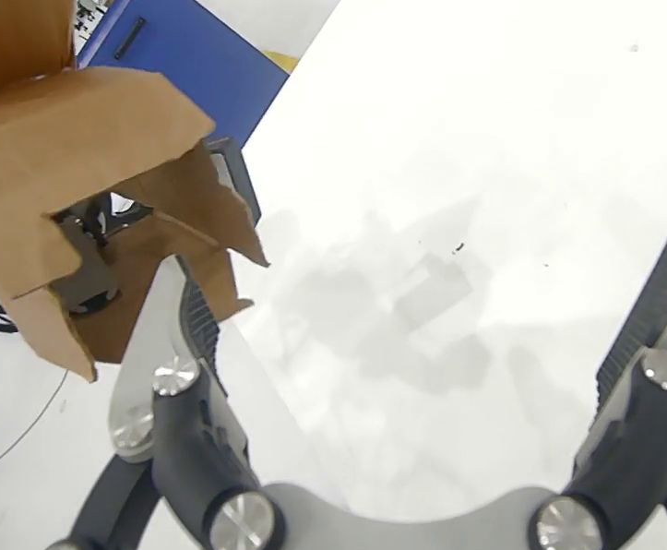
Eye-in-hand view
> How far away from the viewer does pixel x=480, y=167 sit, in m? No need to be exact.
About 0.36 m
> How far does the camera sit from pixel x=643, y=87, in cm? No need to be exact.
About 28 cm
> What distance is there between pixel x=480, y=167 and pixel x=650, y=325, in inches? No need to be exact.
About 12 in
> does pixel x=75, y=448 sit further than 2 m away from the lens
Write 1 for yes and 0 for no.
1
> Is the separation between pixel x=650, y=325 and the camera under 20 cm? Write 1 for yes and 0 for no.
1
